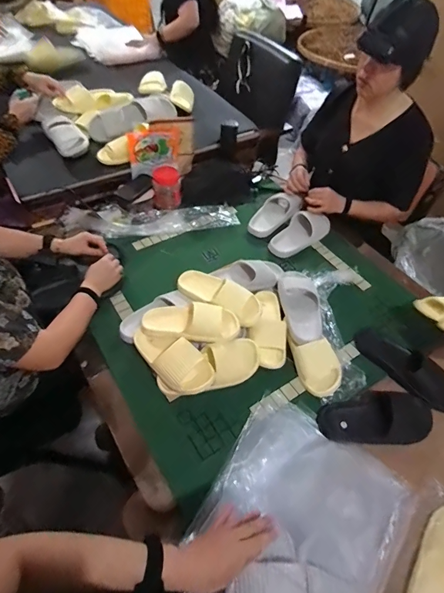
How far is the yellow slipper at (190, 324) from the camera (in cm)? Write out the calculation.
Edge pixels: (141, 322), (239, 322)
Actual size parallel to the image plane ~ 24.1 cm
Size in pixels = 239 - 141 = 98 px
Focal length ~ 360 px
Depth = focal length * actual size / size in pixels = 360 * 24.1 / 98 = 88.5 cm
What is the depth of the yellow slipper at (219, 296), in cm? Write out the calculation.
Edge pixels: (181, 273), (260, 316)
Actual size parallel to the image plane ~ 23.9 cm
Size in pixels = sqrt((260 - 181)**2 + (316 - 273)**2) = 90 px
Depth = focal length * actual size / size in pixels = 360 * 23.9 / 90 = 95.6 cm
